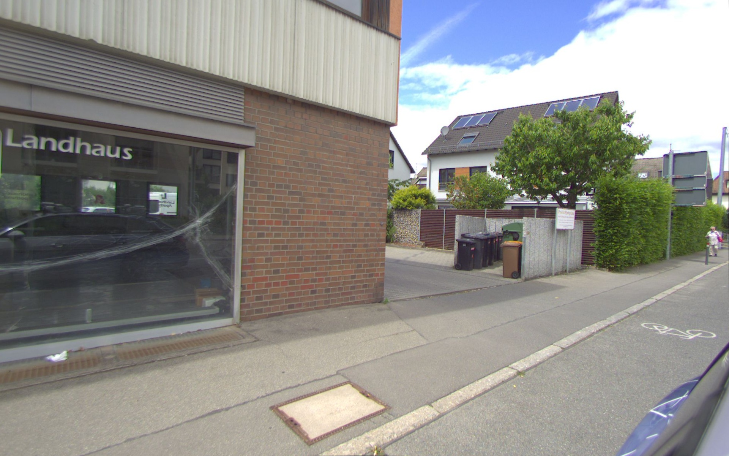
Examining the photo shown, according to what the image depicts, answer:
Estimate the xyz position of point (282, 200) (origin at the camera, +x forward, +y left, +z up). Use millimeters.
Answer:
(5310, 1088, 320)

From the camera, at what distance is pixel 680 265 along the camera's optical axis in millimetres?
14133

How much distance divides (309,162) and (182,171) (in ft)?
35.4

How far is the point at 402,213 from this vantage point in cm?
1978

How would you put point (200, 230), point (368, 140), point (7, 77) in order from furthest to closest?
1. point (368, 140)
2. point (200, 230)
3. point (7, 77)

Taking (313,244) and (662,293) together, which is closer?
(313,244)

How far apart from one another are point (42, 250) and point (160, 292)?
331 inches

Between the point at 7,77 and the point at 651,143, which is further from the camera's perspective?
the point at 651,143

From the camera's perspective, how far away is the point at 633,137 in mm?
14015

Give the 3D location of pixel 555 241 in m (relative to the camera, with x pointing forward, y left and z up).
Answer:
(11.01, -5.72, -0.50)

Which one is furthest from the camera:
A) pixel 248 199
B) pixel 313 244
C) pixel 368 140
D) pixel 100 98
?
pixel 368 140

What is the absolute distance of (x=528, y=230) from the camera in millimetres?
10082

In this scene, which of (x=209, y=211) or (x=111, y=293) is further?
(x=111, y=293)

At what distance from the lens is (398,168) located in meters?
38.2

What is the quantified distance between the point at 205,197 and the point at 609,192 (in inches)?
484

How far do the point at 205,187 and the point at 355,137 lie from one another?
8.30ft

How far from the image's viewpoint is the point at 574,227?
11477 mm

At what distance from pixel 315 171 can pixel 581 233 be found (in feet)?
33.6

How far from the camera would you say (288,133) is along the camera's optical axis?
17.4ft

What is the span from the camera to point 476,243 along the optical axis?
1143cm

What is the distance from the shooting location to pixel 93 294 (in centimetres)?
596

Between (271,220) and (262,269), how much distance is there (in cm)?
65

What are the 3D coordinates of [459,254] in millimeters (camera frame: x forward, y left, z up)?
(11647, -3085, -919)
